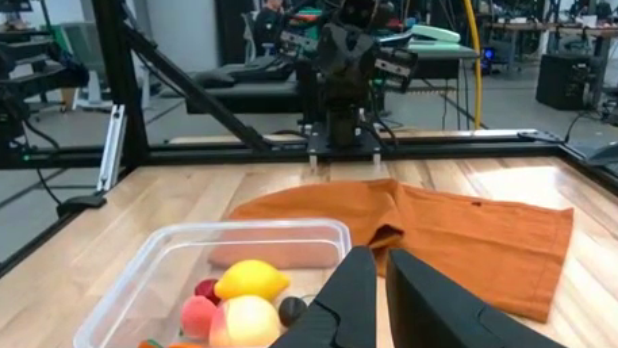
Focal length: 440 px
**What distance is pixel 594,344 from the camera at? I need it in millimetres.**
The depth is 321 millimetres.

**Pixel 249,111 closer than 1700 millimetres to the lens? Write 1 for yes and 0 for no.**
1

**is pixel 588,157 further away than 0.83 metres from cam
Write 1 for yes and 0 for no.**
0

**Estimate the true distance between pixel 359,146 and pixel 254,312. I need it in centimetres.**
It's about 47.1 centimetres.

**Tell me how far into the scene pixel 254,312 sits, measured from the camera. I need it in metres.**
It's 0.311 metres away.

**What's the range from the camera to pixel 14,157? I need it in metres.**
I'd say 0.757 metres.

